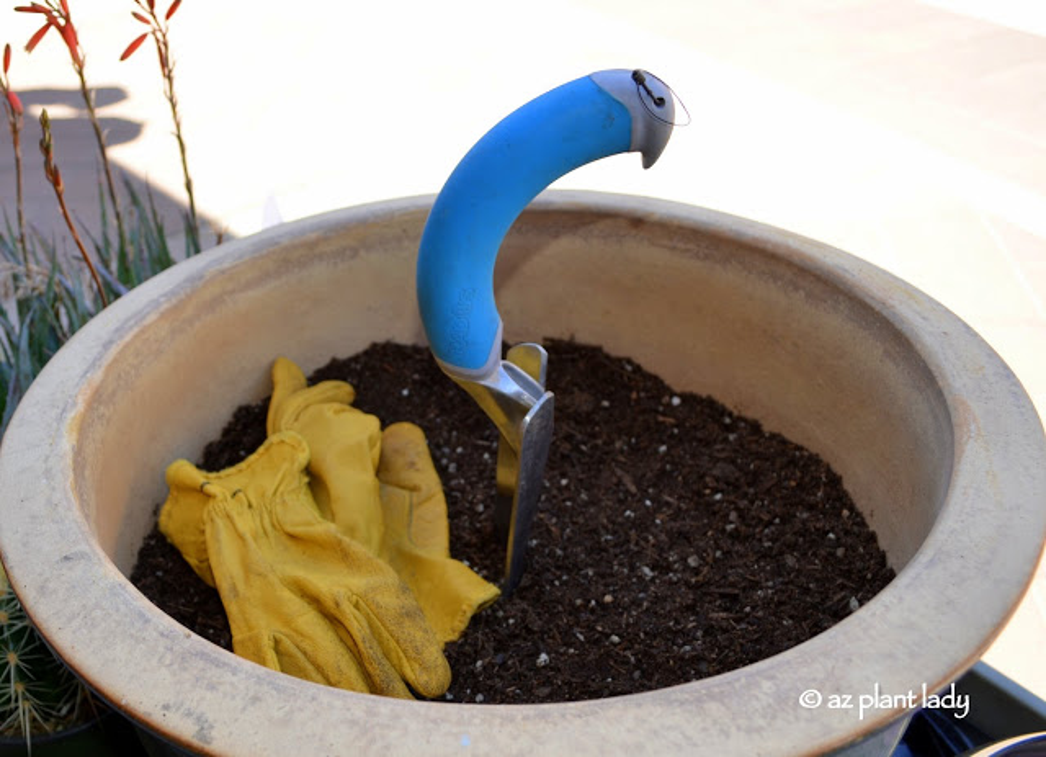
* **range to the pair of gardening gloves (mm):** 693
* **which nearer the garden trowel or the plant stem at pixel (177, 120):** garden trowel
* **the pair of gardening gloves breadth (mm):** 149
